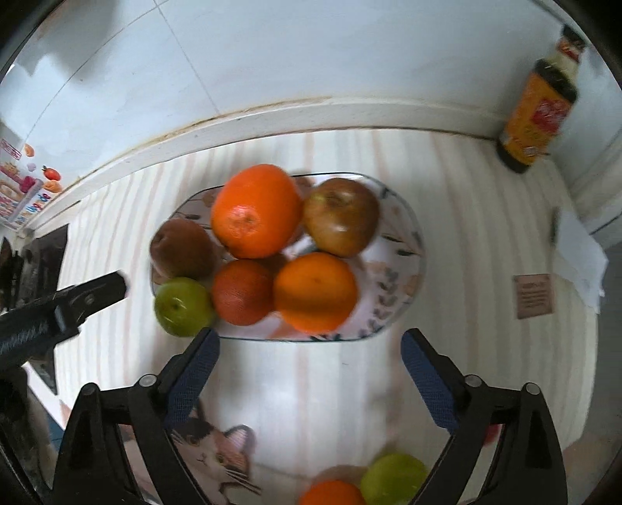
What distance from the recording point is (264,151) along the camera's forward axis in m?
0.282

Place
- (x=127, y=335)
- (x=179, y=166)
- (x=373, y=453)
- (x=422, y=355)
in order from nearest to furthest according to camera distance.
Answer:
(x=422, y=355), (x=373, y=453), (x=127, y=335), (x=179, y=166)

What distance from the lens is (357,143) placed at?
0.872 ft

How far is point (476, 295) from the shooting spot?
0.651 feet

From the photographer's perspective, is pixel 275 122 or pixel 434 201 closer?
pixel 434 201

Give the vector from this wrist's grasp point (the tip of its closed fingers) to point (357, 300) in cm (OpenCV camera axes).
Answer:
(3.4, -1.0, 4.7)

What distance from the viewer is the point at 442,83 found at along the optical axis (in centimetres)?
19.3

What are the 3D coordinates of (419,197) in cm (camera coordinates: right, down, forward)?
(11.9, -7.3, 23.5)

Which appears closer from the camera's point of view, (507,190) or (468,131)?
(507,190)

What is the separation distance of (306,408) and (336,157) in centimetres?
27.0

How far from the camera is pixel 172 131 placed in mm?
272

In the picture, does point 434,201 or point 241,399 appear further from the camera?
point 434,201

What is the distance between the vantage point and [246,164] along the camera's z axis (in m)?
0.281

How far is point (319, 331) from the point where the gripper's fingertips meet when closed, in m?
0.048

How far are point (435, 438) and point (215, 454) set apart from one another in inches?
9.08

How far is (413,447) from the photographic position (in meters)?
0.167

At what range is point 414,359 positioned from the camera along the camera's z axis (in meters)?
0.093

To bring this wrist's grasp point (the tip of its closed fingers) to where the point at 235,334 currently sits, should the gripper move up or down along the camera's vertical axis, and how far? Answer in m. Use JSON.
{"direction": "down", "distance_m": 0.024}

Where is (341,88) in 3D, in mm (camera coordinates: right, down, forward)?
(38, -208, 228)

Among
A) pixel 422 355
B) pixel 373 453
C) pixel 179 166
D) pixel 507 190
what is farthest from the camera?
pixel 179 166

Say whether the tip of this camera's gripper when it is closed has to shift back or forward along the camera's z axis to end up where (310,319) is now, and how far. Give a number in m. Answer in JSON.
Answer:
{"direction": "forward", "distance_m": 0.039}

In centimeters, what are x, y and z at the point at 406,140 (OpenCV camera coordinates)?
(12.2, -15.6, 25.8)

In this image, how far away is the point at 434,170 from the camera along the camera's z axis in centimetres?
24.2

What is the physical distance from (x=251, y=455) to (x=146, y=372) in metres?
0.160

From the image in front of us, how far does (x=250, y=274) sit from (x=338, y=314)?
7.2 cm

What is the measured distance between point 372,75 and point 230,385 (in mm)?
367

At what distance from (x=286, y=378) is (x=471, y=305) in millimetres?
192
